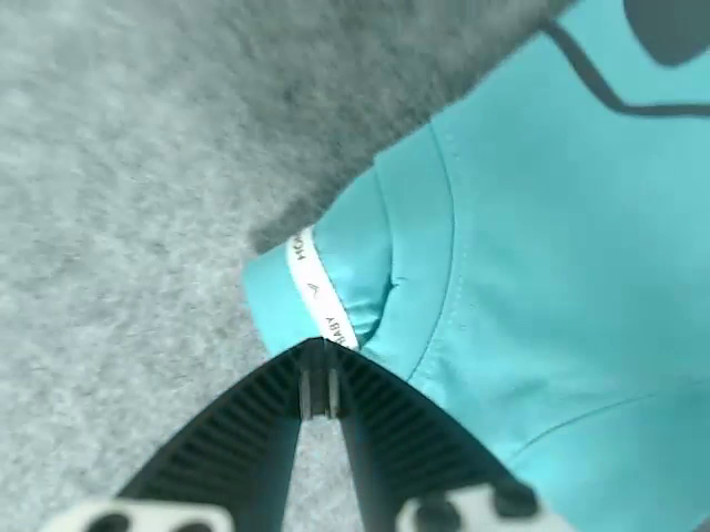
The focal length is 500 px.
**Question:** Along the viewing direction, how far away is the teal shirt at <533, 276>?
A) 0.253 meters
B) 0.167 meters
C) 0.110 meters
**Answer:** B

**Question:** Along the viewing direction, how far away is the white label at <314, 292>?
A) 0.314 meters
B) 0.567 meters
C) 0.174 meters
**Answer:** C

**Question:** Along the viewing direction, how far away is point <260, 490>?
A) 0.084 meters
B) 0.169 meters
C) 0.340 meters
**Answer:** A

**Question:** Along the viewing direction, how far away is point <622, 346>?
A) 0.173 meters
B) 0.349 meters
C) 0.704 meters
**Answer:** A

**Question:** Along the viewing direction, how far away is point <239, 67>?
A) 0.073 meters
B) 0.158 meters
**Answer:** B

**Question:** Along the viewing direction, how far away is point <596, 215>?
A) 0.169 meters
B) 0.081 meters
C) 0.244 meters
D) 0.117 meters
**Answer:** A

